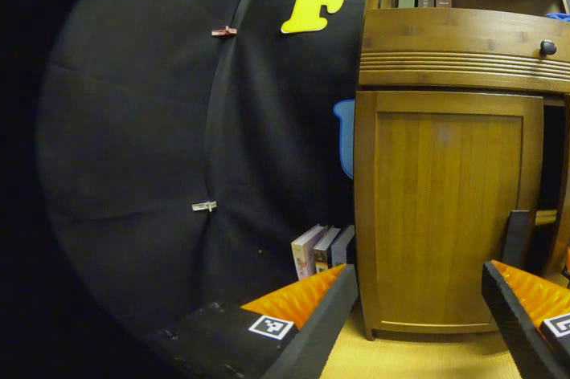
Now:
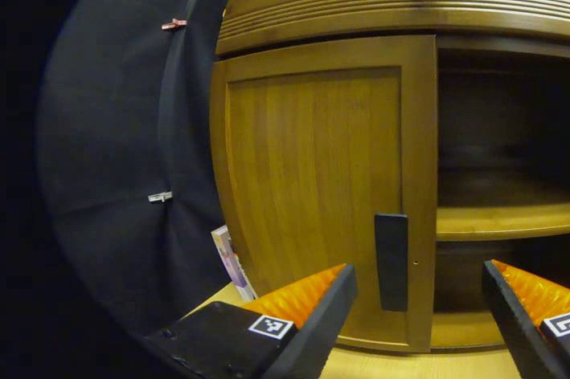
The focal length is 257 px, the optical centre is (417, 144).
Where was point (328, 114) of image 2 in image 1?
[473, 146]
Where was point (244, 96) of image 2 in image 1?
[395, 125]
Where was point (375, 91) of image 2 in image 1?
[506, 132]
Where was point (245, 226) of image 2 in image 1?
[379, 234]
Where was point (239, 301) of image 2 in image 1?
hidden
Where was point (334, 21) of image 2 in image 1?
[478, 78]
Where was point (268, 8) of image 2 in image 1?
[414, 52]
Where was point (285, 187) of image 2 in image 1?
[429, 199]
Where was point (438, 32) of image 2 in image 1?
[544, 94]
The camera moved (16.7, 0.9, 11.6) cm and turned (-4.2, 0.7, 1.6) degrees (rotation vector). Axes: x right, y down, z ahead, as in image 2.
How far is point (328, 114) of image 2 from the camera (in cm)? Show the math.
Same point in image 1: (473, 146)
Lens distortion: too large to triangulate
Depth by eye: about 25.0 cm
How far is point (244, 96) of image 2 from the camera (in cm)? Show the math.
Same point in image 1: (395, 125)
Lens distortion: too large to triangulate
Depth by eye: about 25.1 cm
